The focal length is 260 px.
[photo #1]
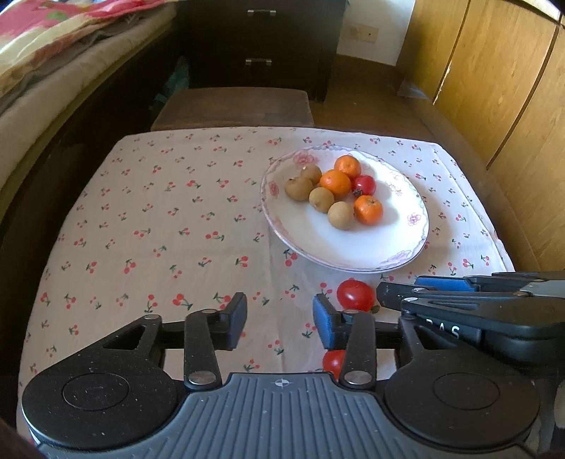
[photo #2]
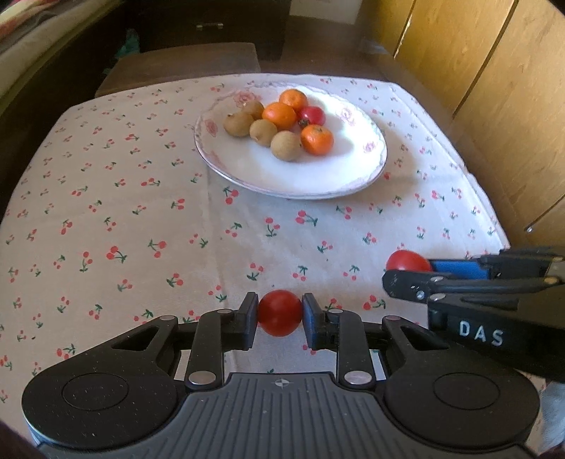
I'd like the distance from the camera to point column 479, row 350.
7.0 cm

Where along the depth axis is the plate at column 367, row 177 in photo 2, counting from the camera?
21.1 cm

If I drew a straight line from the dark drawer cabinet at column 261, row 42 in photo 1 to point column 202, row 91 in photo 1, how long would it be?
48.1 cm

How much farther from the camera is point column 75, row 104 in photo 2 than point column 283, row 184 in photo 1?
7.1 cm

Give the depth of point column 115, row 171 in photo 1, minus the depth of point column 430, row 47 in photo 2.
-32.2 cm

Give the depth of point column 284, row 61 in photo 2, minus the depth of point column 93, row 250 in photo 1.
64.4 cm

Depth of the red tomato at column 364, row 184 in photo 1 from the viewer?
28.9 cm

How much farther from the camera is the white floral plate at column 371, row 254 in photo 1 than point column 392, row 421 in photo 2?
21.4 cm

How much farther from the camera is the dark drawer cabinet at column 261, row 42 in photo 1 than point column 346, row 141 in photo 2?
46.8 cm

